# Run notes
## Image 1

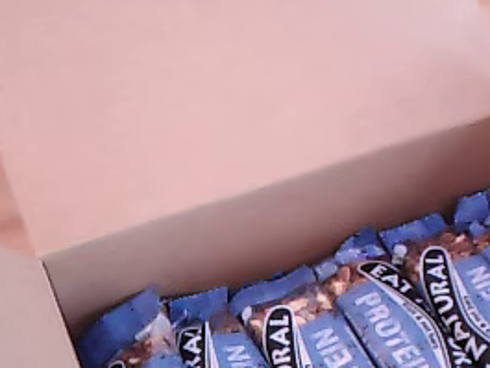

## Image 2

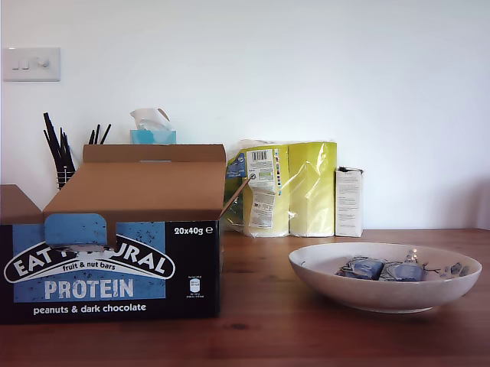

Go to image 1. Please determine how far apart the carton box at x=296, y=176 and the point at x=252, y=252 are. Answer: Around 43mm
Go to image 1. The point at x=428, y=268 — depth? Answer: Around 380mm
